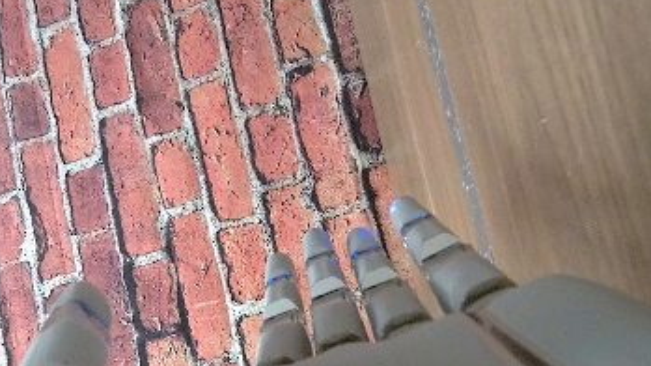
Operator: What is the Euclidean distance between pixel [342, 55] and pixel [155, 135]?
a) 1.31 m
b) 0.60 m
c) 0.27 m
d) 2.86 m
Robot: c
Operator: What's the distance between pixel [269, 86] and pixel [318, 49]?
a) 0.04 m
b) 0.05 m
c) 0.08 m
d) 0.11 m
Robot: c
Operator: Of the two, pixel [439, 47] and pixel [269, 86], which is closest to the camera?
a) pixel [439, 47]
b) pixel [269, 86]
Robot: a
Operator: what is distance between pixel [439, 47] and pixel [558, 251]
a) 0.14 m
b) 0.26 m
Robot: a
